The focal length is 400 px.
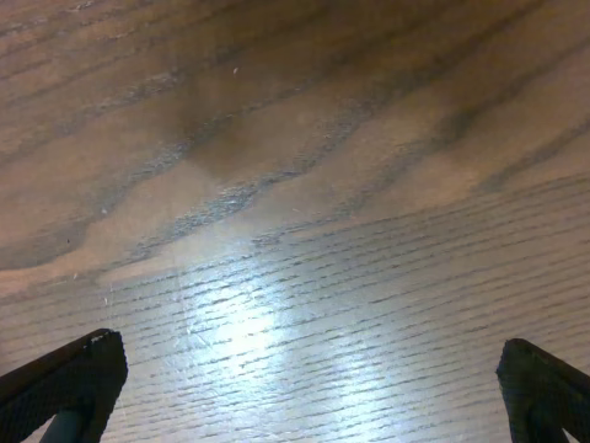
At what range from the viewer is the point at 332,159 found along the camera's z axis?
0.136m

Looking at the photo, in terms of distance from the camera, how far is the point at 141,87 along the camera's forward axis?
0.440 ft

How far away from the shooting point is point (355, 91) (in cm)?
12.9

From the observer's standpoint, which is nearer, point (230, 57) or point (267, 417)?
point (230, 57)

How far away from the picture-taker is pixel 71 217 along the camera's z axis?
0.151 meters

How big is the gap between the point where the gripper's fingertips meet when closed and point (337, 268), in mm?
58

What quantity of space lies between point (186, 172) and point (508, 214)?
4.49 inches

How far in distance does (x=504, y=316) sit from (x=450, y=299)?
0.022 meters

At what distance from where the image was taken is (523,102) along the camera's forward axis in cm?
12.5

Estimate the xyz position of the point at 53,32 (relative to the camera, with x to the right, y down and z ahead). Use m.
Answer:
(-0.078, -0.061, 0.131)

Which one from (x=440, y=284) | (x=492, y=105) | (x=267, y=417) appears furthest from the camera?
(x=267, y=417)

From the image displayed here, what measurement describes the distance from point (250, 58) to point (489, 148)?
8.4 cm

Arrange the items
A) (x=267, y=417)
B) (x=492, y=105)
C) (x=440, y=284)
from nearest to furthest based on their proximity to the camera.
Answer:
(x=492, y=105) → (x=440, y=284) → (x=267, y=417)

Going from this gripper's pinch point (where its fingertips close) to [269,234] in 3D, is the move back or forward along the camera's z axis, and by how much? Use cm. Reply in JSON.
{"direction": "forward", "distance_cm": 5.2}

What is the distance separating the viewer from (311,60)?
0.127 meters

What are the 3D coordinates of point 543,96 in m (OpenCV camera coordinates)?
(0.080, -0.040, 0.124)

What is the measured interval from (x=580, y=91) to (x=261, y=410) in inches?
6.62

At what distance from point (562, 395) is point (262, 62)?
0.386 feet

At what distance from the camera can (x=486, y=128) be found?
129mm

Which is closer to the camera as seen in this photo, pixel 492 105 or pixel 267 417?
pixel 492 105

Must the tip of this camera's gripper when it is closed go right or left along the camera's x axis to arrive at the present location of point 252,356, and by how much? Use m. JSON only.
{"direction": "left", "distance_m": 0.020}

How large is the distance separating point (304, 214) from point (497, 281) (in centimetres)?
7.6

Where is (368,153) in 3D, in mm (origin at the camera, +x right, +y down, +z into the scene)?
(25, -23, 135)

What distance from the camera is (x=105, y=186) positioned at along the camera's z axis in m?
0.146

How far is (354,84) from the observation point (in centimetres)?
12.8

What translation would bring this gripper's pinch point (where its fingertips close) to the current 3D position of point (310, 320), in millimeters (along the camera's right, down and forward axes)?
(3, 4, 61)

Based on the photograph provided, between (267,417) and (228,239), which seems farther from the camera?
(267,417)
